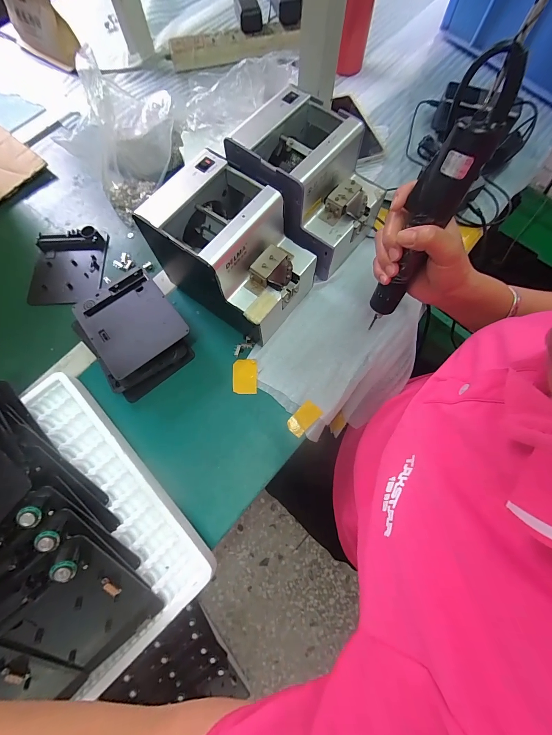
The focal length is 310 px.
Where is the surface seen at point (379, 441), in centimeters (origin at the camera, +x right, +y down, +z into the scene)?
(13.6, 9.8, 40.3)

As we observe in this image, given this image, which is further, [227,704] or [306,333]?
[306,333]

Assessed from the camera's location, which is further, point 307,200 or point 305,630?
point 305,630

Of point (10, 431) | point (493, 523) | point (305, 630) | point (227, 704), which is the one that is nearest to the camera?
point (493, 523)

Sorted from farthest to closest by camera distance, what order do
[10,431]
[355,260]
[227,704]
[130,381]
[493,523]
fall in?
[355,260] > [130,381] > [10,431] > [227,704] > [493,523]

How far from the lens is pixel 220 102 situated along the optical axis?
0.43 m

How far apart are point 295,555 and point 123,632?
797mm

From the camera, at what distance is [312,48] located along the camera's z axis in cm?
41.2

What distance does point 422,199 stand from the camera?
28.8 centimetres

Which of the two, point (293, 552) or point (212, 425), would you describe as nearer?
point (212, 425)

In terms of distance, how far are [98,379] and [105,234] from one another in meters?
0.26

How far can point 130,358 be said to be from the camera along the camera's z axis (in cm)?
40.2

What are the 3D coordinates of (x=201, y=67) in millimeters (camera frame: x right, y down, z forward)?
(-156, -628, 642)

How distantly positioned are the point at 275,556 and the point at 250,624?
0.20 m

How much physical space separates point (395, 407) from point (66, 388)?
0.44 meters

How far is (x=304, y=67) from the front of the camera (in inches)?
17.25

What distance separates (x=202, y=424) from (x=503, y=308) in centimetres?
39.8

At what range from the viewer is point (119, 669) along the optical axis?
0.31m

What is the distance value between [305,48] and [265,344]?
39.9 centimetres

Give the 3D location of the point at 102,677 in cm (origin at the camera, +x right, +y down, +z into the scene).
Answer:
(-17.4, 31.1, 30.7)

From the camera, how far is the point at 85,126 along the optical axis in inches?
17.16

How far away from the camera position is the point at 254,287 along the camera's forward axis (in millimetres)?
385

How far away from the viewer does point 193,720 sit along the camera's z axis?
0.20 m
